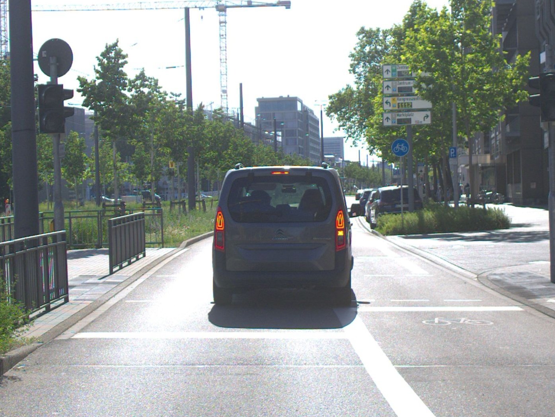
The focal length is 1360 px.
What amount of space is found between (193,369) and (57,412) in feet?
8.34

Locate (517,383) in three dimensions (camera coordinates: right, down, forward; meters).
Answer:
(1.91, 1.38, 10.90)

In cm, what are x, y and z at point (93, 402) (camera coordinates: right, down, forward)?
(-134, 140, 991)

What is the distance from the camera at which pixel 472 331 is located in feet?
47.9

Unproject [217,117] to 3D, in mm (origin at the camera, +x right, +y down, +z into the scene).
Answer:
(-3008, -4526, 68044)

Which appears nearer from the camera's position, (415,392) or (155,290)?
(415,392)

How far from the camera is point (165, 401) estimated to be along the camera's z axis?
992 cm

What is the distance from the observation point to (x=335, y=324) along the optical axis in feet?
50.2

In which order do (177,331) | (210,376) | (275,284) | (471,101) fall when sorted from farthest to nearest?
(471,101) → (275,284) → (177,331) → (210,376)

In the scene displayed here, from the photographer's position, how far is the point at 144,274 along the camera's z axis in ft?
77.7

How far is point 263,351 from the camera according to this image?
12933 millimetres

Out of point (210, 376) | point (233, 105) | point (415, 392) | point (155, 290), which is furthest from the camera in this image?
point (233, 105)

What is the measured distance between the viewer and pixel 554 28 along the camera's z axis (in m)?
80.3

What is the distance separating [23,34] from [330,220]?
4.65 metres

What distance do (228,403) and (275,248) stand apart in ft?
22.8

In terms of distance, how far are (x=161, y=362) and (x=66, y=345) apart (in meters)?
1.62

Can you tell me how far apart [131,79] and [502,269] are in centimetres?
1494

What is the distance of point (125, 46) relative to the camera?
36.7 m

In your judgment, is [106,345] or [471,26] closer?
[106,345]

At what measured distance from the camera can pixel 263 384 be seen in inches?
431

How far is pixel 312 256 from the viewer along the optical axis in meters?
16.6

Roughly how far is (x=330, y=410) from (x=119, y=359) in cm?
321

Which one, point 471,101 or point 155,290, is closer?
point 155,290
